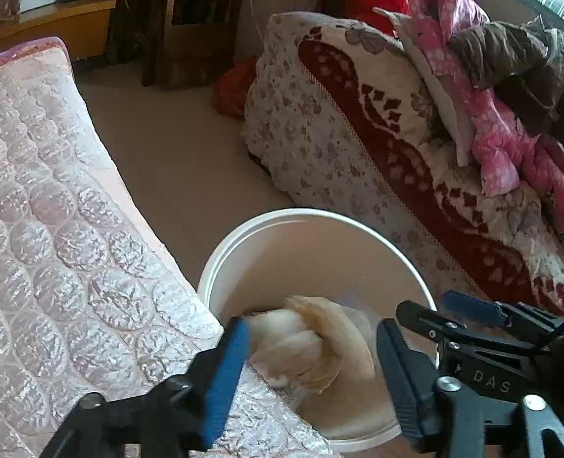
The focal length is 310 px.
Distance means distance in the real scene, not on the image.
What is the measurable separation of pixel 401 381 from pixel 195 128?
109.7 cm

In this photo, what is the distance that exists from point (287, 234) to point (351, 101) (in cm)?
36.6

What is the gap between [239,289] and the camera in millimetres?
388

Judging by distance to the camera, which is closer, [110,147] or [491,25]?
[491,25]

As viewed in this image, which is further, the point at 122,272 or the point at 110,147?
the point at 110,147

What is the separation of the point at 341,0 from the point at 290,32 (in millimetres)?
768

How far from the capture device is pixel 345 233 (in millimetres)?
369

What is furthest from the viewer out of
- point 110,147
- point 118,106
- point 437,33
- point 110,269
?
point 118,106

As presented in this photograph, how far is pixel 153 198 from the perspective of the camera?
787 millimetres

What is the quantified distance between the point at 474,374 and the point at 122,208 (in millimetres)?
230

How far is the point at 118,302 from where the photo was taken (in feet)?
0.478

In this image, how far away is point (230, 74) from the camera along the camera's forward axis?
110.8 centimetres

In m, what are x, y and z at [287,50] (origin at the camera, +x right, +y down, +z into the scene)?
(0.003, -0.435, 0.653)

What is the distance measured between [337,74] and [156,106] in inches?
31.88

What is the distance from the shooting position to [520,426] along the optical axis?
4.8cm

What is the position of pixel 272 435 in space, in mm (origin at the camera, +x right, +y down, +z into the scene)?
(-7, 99, 123)

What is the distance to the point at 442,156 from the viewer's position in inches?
20.02

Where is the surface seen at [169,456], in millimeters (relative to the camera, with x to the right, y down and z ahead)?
(-26, 48, 49)

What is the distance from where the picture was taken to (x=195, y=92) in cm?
120.5

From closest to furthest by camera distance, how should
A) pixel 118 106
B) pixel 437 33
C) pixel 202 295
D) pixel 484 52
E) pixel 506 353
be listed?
pixel 506 353, pixel 202 295, pixel 484 52, pixel 437 33, pixel 118 106

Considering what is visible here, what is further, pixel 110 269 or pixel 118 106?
pixel 118 106

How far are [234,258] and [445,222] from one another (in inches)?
15.14

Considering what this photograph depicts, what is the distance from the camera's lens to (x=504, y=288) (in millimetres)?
427
